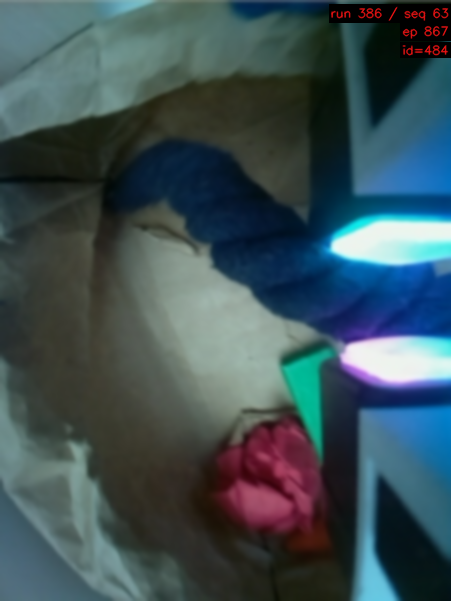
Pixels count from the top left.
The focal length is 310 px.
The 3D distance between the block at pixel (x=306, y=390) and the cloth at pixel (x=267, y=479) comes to 48 millimetres.
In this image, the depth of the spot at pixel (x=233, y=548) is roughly 171 millimetres.
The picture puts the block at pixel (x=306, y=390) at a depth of 161 millimetres.
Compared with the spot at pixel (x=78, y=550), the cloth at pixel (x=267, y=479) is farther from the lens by 60 millimetres.
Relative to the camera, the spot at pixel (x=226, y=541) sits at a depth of 173 millimetres.
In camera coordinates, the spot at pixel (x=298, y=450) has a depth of 154 millimetres.
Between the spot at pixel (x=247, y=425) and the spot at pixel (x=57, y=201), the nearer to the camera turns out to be the spot at pixel (x=57, y=201).
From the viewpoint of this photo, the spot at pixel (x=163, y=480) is 162 millimetres away.
